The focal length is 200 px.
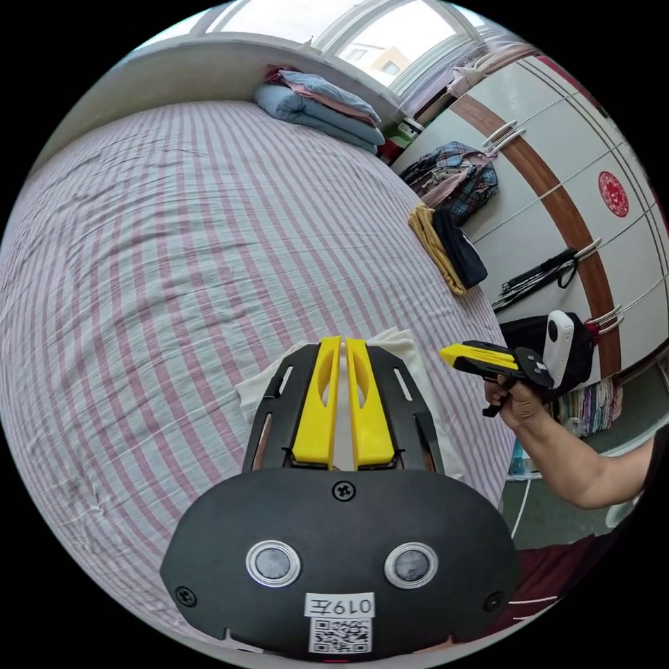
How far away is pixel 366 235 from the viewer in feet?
1.17

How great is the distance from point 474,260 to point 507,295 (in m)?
0.71

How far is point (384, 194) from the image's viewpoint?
18.88 inches

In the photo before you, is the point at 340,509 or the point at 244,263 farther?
the point at 244,263

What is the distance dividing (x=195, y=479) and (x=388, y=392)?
0.19 metres

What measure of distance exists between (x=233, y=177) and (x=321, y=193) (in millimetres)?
175

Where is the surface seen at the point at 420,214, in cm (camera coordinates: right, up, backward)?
(23.2, 34.3, -45.5)

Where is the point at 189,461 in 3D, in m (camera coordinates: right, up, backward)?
(-0.132, -0.111, -0.123)

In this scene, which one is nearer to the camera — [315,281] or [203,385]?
[203,385]

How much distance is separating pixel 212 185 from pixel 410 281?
405mm

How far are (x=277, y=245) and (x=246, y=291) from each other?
3.34 inches

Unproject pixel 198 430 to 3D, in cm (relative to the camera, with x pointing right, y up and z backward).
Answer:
(-12.4, -8.3, -13.8)

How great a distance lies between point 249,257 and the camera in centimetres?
21.3

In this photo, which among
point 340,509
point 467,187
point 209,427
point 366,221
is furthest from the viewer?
point 467,187

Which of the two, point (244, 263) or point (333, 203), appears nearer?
point (244, 263)

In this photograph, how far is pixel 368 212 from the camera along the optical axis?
1.311 feet

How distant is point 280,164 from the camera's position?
30.3cm

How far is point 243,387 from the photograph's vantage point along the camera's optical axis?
16.7 centimetres

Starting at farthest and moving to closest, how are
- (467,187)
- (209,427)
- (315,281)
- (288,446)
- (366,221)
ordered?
(467,187)
(366,221)
(315,281)
(209,427)
(288,446)

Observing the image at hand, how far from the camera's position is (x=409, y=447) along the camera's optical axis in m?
0.06

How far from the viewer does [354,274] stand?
0.29 metres

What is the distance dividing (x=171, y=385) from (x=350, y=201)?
18.21 inches

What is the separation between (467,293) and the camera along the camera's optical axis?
1.776 ft
